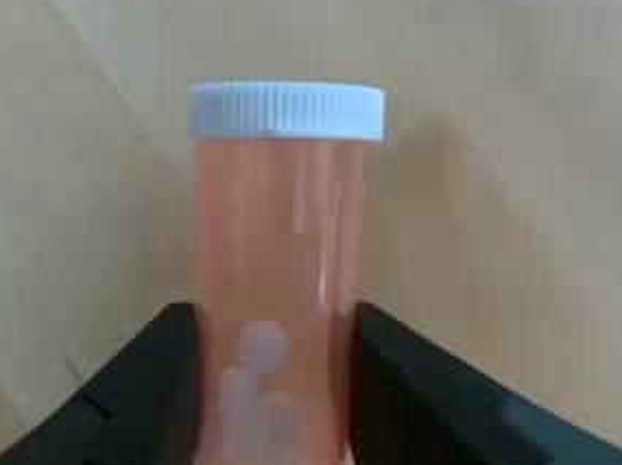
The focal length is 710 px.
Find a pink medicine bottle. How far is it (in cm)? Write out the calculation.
Position in the image: (282, 134)
Endpoints: (199, 322), (352, 322)
Size in pixels = 352 - 199 = 153 px
Real size: about 2.1 cm
Distance from the camera = focal length * real size / size in pixels = 710 * 2.1 / 153 = 9.7 cm
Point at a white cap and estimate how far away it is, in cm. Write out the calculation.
Position in the image: (245, 108)
Endpoints: (190, 107), (382, 112)
Size in pixels = sqrt((382 - 190)^2 + (112 - 107)^2) = 192 px
Real size: about 2.5 cm
Distance from the camera = focal length * real size / size in pixels = 710 * 2.5 / 192 = 9.2 cm
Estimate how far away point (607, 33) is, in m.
0.120
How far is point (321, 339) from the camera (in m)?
0.094
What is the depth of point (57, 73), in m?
0.121
